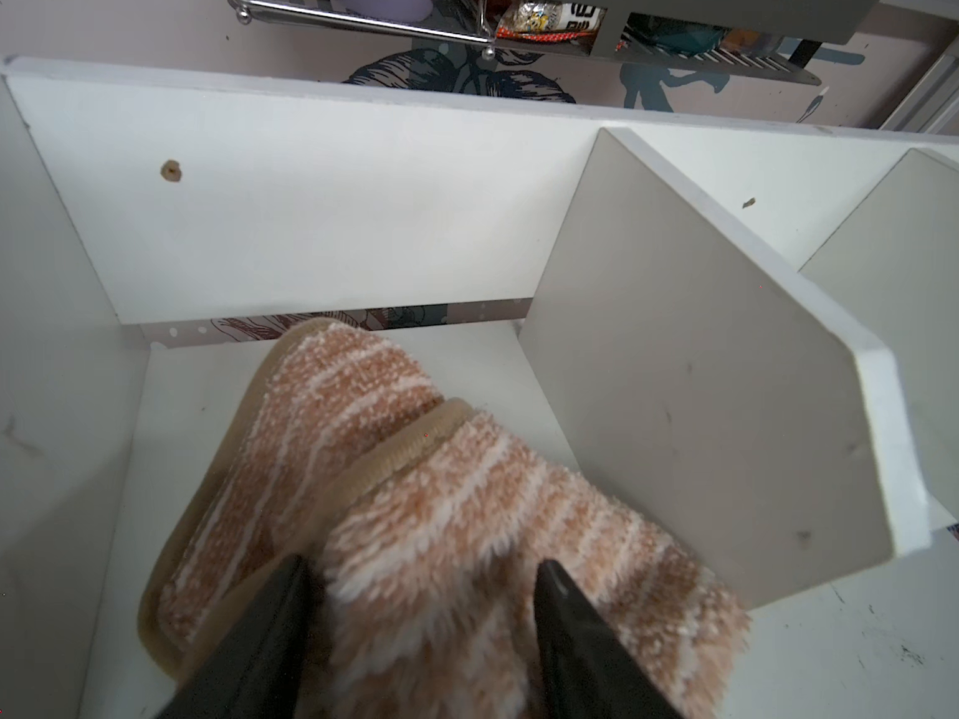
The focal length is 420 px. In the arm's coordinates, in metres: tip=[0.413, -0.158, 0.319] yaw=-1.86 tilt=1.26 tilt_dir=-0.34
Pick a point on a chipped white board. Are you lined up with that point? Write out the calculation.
Chipped white board: pixel (726, 395)
Where the gripper would land if lowered straight down: (426, 574)
Offset right in the image ~ 0.081 m
Offset up in the image ~ 0.041 m
Image right, in the arm's axes = (cos(yaw), sin(yaw)) = (cos(-1.86), sin(-1.86)) = (-0.285, -0.958)
Image up, in the arm's axes = (-sin(yaw), cos(yaw)) = (0.958, -0.285)
Move = offset right * image right + offset up * image up = 0.081 * (-0.285, -0.958) + 0.041 * (0.958, -0.285) = (0.016, -0.089) m
Target = tip + move = (0.413, -0.158) + (0.016, -0.089) = (0.429, -0.247) m
Length of the move = sqrt(0.016**2 + (-0.089)**2) = 0.090 m
Lined up (within 0.02 m)? 0.090 >= 0.02, so no
